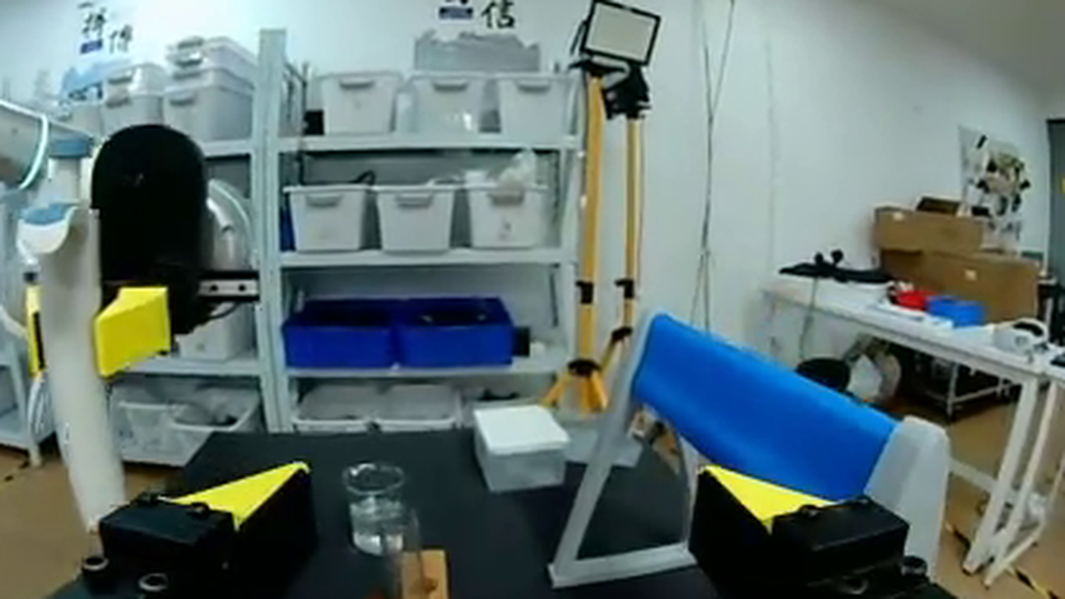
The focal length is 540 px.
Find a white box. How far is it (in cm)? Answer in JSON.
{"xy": [523, 442], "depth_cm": 65.1}
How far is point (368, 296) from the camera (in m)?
2.449
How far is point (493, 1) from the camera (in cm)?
233.5
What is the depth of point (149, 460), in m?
1.833
